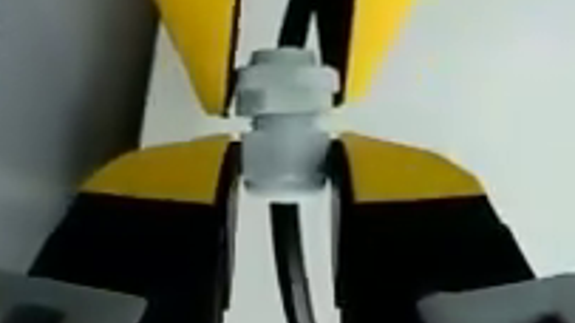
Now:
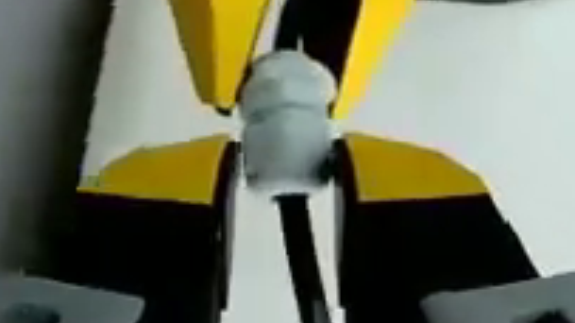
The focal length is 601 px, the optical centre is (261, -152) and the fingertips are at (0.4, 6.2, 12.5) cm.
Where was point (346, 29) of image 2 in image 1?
[346, 17]
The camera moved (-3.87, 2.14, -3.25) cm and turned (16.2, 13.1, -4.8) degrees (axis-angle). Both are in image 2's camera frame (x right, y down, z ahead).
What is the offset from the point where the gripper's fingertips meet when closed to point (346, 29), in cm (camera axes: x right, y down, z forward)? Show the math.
In image 1: (346, 17)
Lens distortion: small
With the camera's turn undone = (346, 17) rotated by (-16.2, -13.1, 4.8) degrees = (185, 223)
Parallax in y = 223 − 29 = 194 px
Pixels from centre = 223 − (-152) = 375 px
Depth = (focal length × move down − pixels from centre × move ahead) ÷ parallax = (601 × 2.14 − 375 × (-3.25)) ÷ 194 = (1286.14 − (-1218.75)) ÷ 194 = 2504.89 ÷ 194 = 12.9 cm
Right of the camera ≈ 1.9 cm
Down from the camera ≈ 4.1 cm
From the fingertips = (right, down, depth) − fingertips = (1.9, 4.1, 12.9) − (0.4, 6.2, 12.5) = (1.5, -2.1, 0.4) cm
Between the fingers? no
